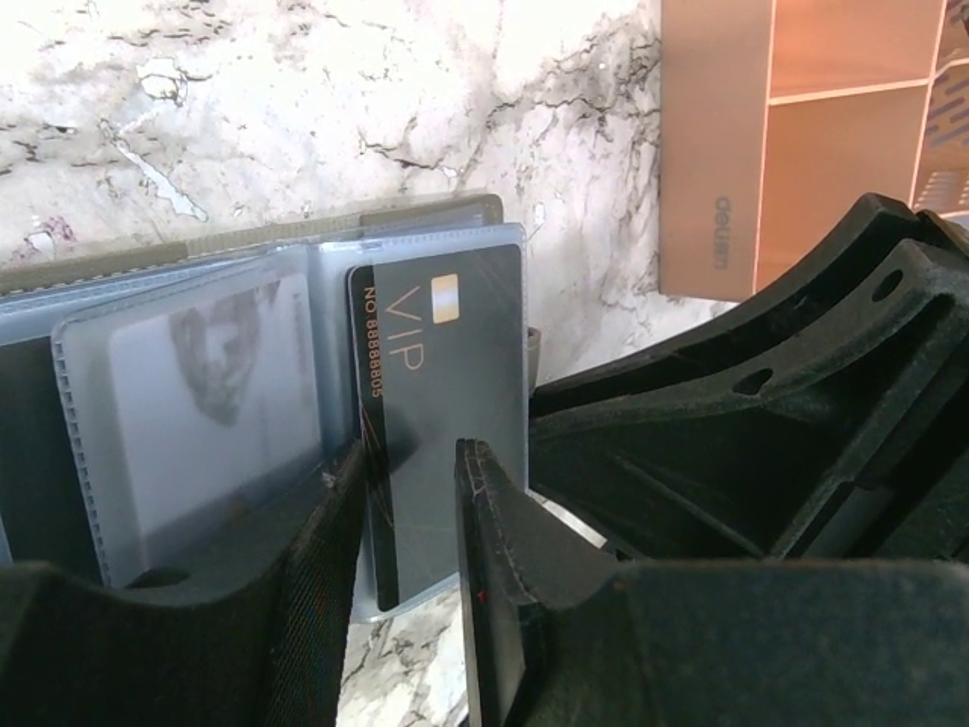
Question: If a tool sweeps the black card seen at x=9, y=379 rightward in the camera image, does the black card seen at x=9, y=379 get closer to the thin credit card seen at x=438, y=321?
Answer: yes

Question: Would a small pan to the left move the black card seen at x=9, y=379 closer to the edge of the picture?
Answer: no

